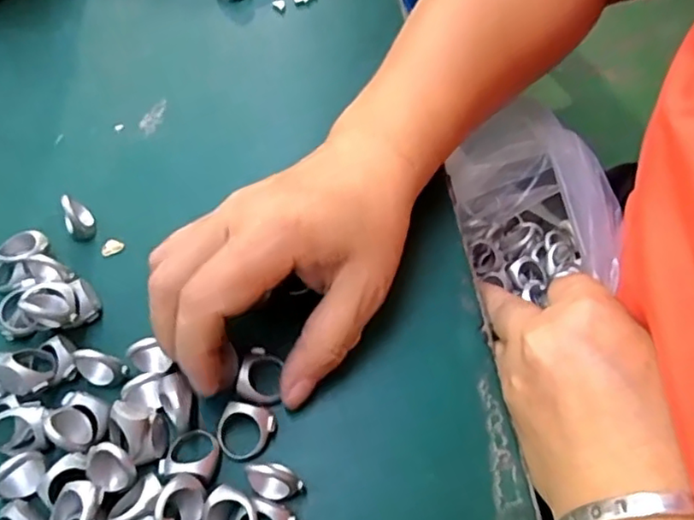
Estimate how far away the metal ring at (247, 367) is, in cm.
26.2
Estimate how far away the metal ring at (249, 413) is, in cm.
25.0
